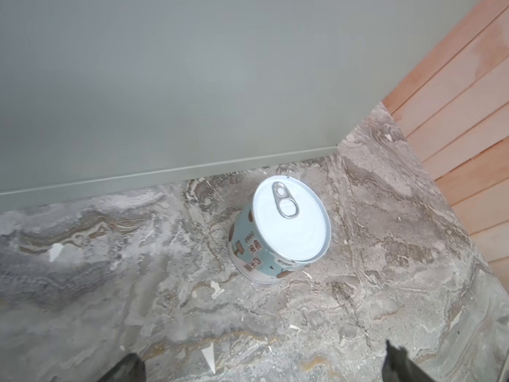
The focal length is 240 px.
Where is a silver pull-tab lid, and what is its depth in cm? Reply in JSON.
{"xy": [281, 194], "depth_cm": 20.8}
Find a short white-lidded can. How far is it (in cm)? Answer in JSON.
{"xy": [279, 237], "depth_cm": 18.8}
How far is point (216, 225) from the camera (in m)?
0.236
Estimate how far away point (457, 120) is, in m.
0.523
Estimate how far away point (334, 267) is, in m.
0.285
